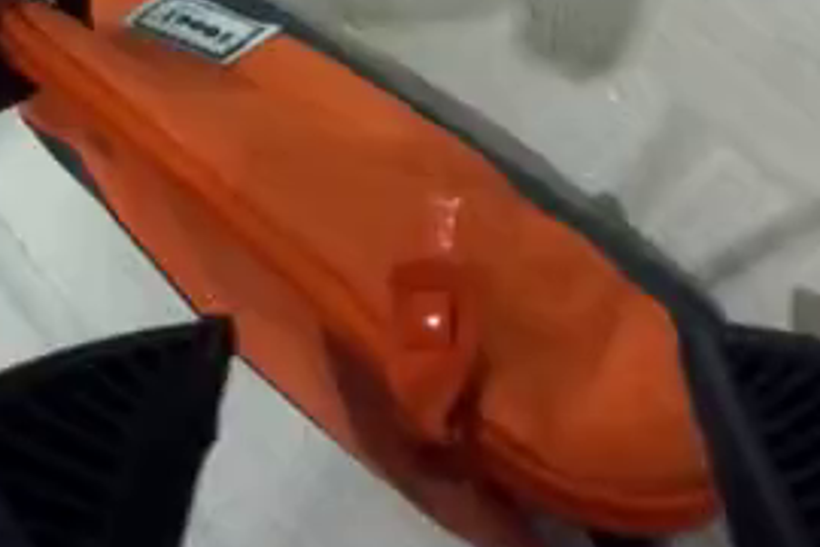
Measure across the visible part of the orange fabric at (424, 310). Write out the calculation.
Actual size ≈ 18.1 cm
Edges: (37, 3), (693, 524)
Apparent size = √((693 − 37)² + (524 − 3)²) = 838 px
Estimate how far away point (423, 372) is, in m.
0.207
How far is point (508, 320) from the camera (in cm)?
23.1
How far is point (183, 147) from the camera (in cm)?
22.7
